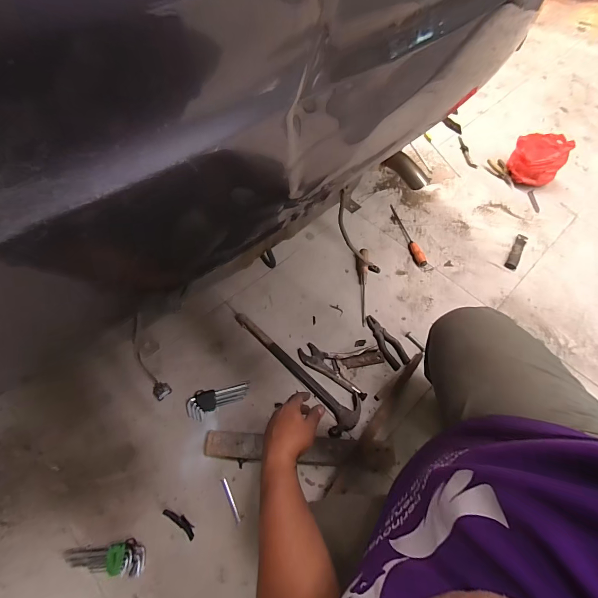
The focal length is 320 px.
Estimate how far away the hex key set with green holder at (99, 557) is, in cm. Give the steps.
Endpoints: (63, 557), (145, 557)
Real span ≈ 17.3 cm
Span in pixels = 145 - 63 = 82 px
Depth = focal length × real span / span in pixels = 320 × 17.3 / 82 = 67.5 cm
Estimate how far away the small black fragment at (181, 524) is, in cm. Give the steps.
Endpoints: (164, 509), (194, 537)
Real span ≈ 9.1 cm
Span in pixels = √((194 - 164)² + (537 - 509)²) = 41 px
Depth = focal length × real span / span in pixels = 320 × 9.1 / 41 = 71.0 cm
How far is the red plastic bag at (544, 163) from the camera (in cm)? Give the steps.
Endpoints: (507, 160), (567, 160)
Real span ≈ 23.7 cm
Span in pixels = 567 - 507 = 60 px
Depth = focal length × real span / span in pixels = 320 × 23.7 / 60 = 126.4 cm
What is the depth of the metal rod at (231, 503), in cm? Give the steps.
Endpoints: (223, 478), (239, 523)
Real span ≈ 11.0 cm
Span in pixels = √((239 - 223)² + (523 - 478)²) = 48 px
Depth = focal length × real span / span in pixels = 320 × 11.0 / 48 = 73.3 cm
